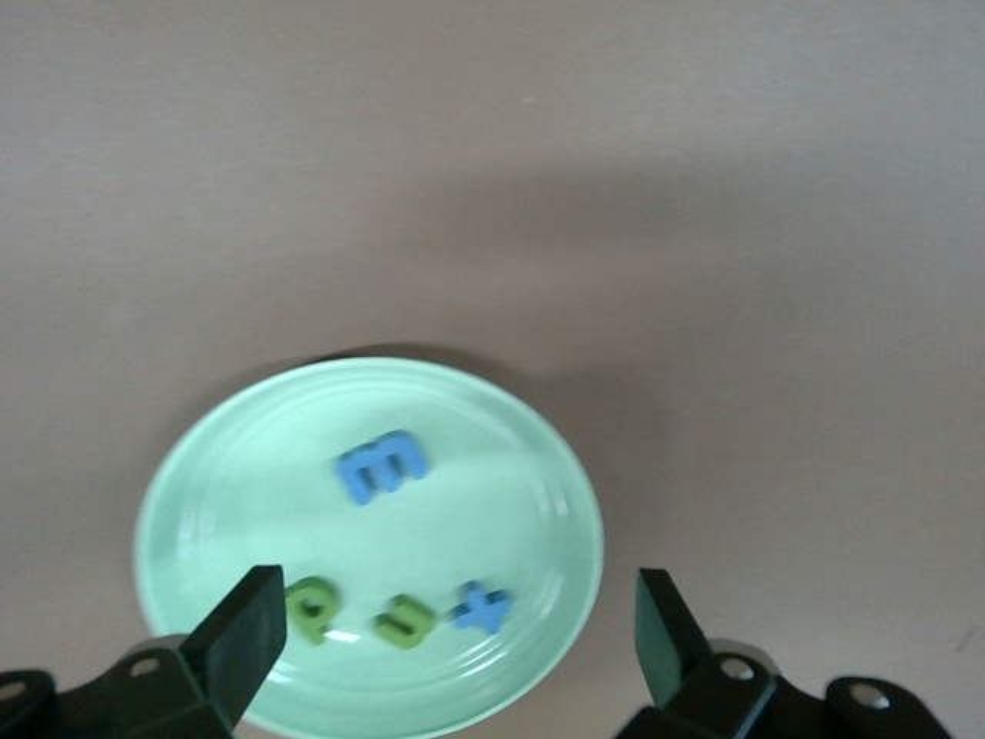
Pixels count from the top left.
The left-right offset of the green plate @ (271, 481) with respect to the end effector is 92 mm left.
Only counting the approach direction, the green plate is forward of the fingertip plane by 104 mm.
